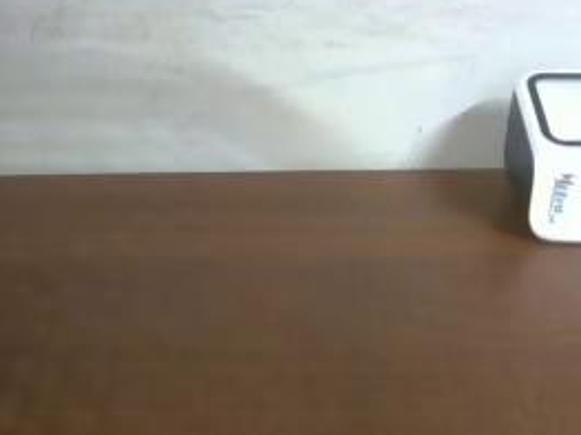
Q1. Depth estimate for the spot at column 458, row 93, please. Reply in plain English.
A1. The spot at column 458, row 93 sits 62.3 cm from the camera.

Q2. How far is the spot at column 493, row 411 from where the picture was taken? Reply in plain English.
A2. Seen from the camera, the spot at column 493, row 411 lies at a depth of 36.8 cm.

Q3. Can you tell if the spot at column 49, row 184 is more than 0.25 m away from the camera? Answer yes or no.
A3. Yes.

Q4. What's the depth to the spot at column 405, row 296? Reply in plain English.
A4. Measured from the camera, the spot at column 405, row 296 is 46.3 cm away.

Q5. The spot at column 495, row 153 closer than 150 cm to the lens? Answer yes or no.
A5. Yes.

